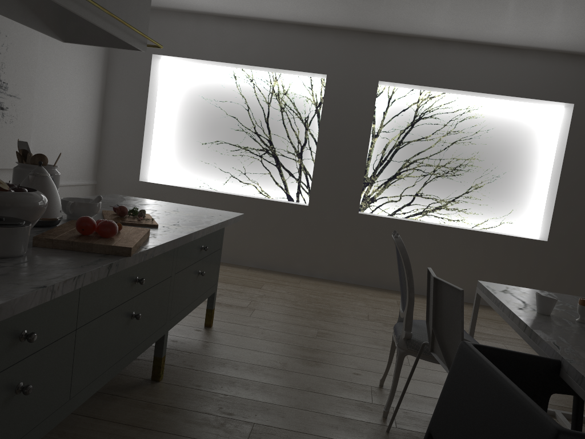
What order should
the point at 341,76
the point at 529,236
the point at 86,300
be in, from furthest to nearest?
the point at 529,236, the point at 341,76, the point at 86,300

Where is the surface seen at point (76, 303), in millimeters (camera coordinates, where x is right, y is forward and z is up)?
(-633, 1483, -245)

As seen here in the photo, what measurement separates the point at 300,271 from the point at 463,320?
3.35m

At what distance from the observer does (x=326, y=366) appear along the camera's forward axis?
2.79 meters

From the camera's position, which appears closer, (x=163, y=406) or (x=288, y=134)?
(x=163, y=406)

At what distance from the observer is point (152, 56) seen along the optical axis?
197 inches

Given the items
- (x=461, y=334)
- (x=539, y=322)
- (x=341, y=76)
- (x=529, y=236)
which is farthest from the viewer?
(x=529, y=236)

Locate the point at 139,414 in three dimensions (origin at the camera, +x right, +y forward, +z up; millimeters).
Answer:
(-616, 2033, -783)

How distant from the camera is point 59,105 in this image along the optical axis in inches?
172

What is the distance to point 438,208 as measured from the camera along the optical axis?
17.0ft

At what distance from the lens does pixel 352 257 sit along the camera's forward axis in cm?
493

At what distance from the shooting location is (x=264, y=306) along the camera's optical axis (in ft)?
12.4

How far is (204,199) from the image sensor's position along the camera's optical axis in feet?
16.6

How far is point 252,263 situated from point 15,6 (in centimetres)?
340

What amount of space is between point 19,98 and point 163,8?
5.75 feet

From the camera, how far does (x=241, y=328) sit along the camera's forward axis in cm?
321

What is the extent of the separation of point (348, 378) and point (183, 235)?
122 centimetres

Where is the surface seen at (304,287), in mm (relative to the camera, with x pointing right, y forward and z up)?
(105, 4525, -605)

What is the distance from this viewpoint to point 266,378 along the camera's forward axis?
8.30 ft

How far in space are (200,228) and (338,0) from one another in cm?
250

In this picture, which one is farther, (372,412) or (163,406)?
(372,412)

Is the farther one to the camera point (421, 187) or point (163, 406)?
point (421, 187)

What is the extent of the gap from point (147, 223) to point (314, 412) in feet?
3.66
